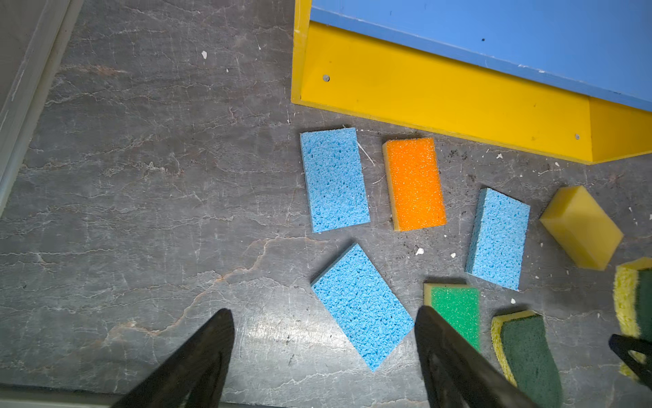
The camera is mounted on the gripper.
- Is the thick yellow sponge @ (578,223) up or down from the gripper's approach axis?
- down
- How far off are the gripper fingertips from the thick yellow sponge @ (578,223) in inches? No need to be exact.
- 17 inches
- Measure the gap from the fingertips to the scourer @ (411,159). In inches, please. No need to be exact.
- 10 inches
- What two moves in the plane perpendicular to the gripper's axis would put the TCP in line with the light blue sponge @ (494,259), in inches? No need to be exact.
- 9 inches right and 5 inches down
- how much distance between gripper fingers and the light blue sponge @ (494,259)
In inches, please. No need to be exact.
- 13 inches
